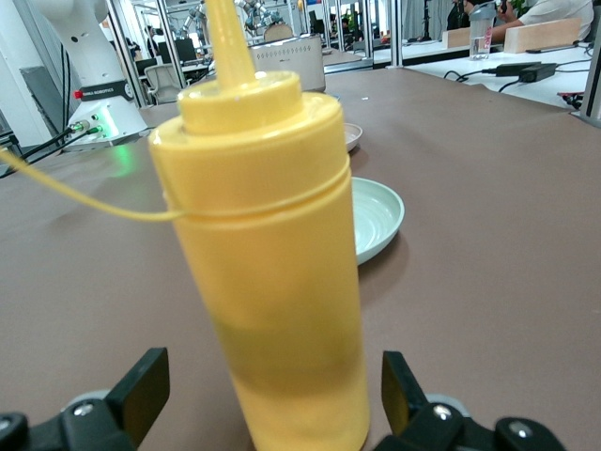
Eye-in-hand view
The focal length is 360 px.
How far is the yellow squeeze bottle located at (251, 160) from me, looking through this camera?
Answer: approximately 8.5 cm
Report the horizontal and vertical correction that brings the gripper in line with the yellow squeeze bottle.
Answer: 0.2 cm left, 8.4 cm up
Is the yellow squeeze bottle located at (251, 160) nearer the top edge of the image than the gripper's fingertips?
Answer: yes
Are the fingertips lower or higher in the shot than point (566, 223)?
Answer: lower
